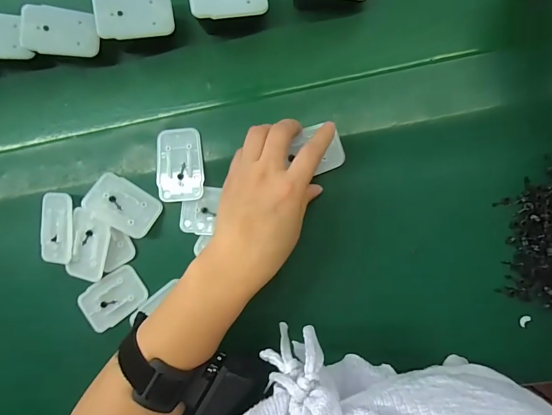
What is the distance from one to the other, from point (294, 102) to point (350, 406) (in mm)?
249

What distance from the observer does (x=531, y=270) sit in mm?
302

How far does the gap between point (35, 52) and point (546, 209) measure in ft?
1.58

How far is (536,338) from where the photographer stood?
1.002ft

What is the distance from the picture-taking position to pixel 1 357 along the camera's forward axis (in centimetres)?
98.7

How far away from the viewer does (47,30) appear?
0.31 metres

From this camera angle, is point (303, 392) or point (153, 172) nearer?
point (303, 392)

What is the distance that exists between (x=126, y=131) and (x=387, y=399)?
309mm

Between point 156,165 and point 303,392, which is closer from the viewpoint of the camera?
point 303,392

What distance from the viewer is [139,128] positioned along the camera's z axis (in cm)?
32.9

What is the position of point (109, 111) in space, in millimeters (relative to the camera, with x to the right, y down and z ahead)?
(-169, -97, 344)

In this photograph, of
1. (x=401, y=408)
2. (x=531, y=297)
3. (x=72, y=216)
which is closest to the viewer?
(x=401, y=408)

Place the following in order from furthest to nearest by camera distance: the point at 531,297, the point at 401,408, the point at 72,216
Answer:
the point at 72,216, the point at 531,297, the point at 401,408

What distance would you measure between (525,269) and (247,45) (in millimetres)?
329

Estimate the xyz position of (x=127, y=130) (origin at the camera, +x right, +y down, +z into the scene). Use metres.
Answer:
(-0.144, -0.075, 0.330)

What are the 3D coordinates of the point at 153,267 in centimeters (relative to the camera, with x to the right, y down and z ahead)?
(-12.3, 5.9, 33.9)

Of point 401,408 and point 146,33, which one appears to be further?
point 146,33

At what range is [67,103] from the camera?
0.36 meters

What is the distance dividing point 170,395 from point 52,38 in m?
0.33

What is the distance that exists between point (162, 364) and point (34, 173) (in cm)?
24.1

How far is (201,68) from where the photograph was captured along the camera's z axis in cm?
34.4

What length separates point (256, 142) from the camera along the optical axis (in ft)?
0.88

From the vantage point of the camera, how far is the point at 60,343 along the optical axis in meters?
1.20
